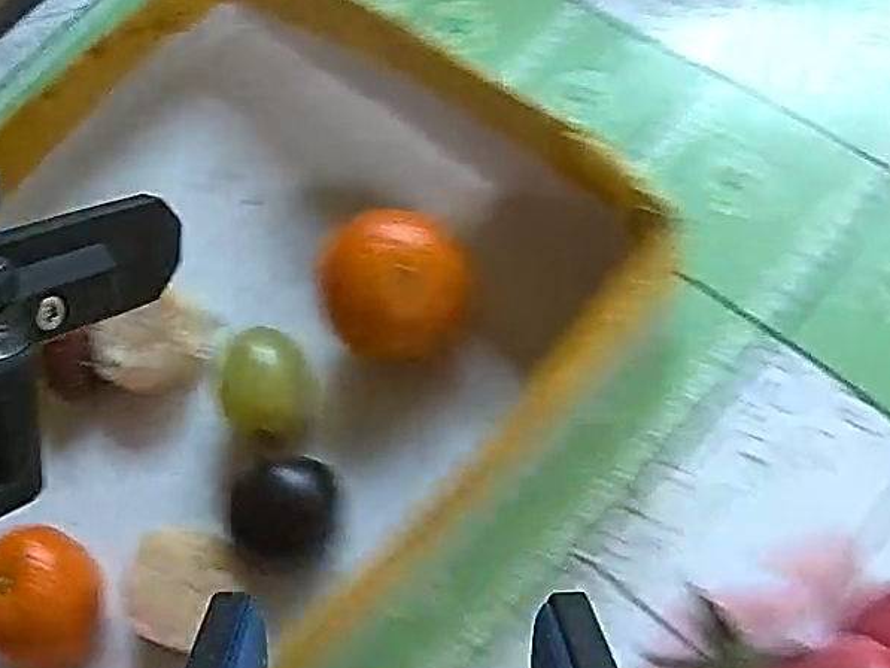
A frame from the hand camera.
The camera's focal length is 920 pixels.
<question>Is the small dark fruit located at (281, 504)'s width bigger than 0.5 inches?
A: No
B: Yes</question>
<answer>B: Yes</answer>
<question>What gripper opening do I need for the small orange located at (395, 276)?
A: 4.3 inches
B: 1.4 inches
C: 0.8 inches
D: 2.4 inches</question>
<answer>B: 1.4 inches</answer>
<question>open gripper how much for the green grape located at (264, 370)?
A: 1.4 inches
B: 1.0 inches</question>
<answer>B: 1.0 inches</answer>
